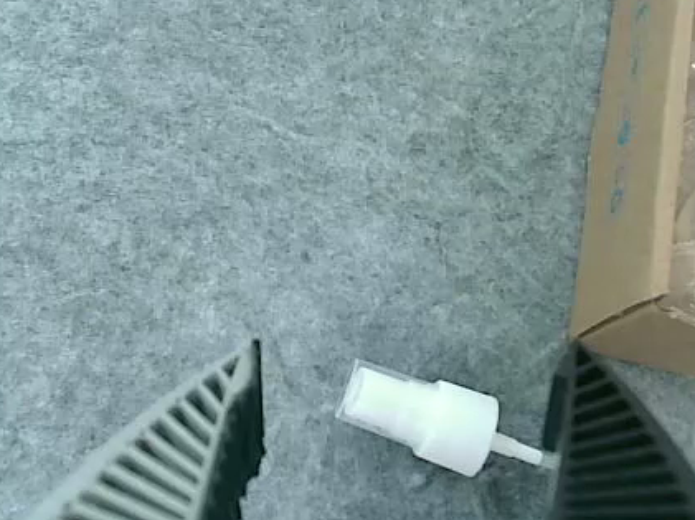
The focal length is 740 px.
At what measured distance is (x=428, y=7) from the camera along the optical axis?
0.862 feet

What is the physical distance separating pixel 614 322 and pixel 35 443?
0.16 m

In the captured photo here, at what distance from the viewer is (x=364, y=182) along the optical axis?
234 mm

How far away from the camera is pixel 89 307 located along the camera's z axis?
0.22 meters

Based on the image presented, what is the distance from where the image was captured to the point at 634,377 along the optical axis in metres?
0.22

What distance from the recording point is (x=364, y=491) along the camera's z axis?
0.653 feet

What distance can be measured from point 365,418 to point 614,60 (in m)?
0.15

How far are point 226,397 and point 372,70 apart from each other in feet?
0.53

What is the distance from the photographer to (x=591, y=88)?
25.8 centimetres

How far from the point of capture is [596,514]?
93 mm

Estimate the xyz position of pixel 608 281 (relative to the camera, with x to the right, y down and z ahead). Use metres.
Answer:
(0.072, 0.006, 0.207)

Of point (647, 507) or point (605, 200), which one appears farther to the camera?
point (605, 200)

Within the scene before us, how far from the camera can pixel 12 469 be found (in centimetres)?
19.6

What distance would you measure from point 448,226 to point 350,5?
0.285 feet

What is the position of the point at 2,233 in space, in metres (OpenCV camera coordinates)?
(-0.103, -0.008, 0.222)

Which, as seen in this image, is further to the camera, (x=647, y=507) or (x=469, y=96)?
(x=469, y=96)

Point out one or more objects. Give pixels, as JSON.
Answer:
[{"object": "brown cardboard box", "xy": [636, 164]}]
